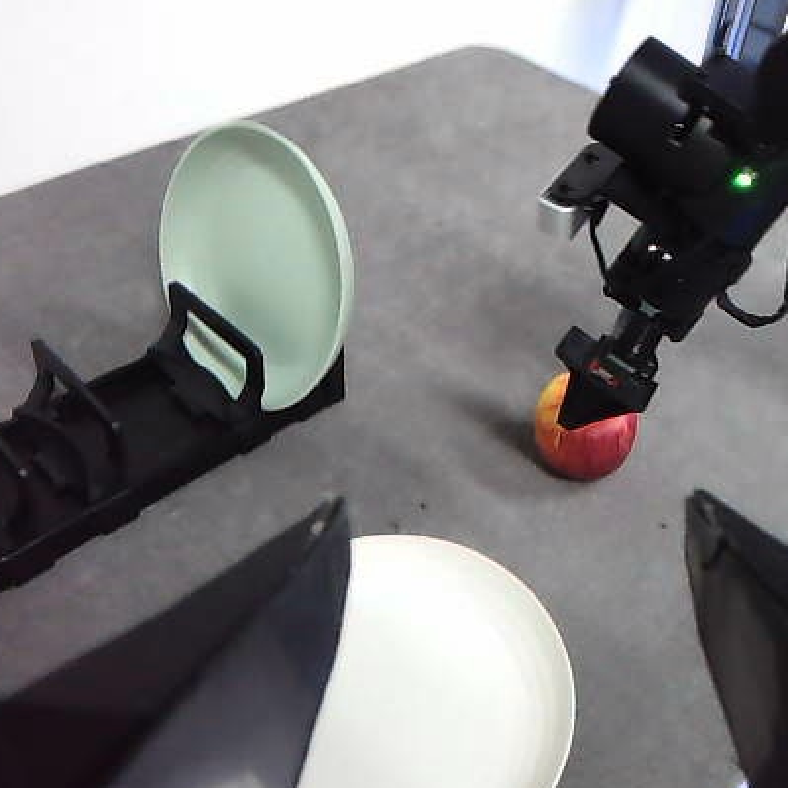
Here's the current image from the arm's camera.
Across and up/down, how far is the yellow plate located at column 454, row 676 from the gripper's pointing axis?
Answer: 3.7 cm left; 29.0 cm down
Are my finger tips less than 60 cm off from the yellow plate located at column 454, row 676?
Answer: yes
